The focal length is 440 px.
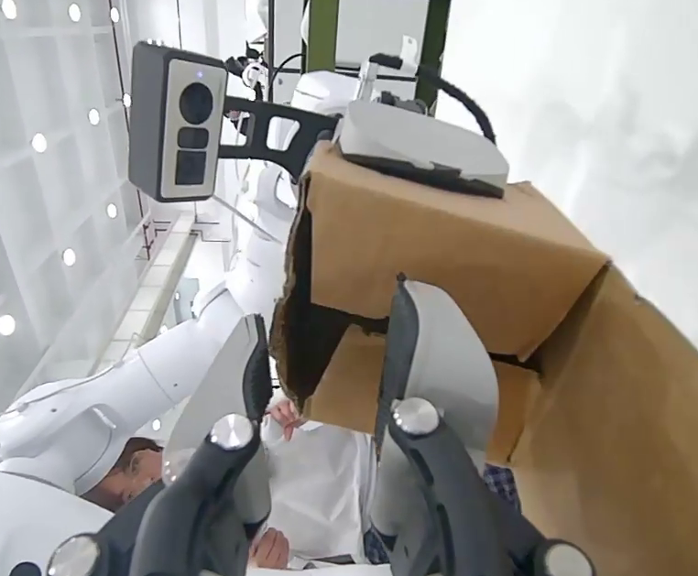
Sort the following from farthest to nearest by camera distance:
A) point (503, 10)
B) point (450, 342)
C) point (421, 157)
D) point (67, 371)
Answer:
point (67, 371) > point (503, 10) > point (421, 157) > point (450, 342)

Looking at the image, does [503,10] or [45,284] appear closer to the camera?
[503,10]

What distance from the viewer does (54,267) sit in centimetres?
468.5

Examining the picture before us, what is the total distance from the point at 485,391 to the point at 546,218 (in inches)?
2.77

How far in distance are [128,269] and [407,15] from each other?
6099 millimetres

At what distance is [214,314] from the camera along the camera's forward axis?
50.8 cm

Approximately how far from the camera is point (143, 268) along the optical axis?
630.8 centimetres

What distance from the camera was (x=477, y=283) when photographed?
126 mm

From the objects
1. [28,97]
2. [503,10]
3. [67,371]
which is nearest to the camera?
[503,10]

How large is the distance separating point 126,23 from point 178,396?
6.39 metres

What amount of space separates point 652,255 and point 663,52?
11.9 centimetres

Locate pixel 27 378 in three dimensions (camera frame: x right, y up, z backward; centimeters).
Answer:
(-336.3, -93.1, -432.1)

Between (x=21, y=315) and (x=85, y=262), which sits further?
(x=85, y=262)

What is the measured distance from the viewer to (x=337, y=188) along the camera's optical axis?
0.11m

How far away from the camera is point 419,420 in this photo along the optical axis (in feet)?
0.28

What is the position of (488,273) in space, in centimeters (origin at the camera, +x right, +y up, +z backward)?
(4.0, 0.4, -12.5)

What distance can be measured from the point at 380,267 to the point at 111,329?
20.821 feet

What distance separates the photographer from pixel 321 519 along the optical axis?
948mm

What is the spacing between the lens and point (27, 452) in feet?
1.55

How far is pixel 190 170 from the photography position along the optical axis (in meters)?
0.21

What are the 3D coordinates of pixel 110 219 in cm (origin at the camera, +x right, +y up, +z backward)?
(-315.7, 91.9, -570.1)

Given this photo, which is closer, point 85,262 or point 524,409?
point 524,409

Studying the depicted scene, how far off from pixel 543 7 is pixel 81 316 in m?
5.85
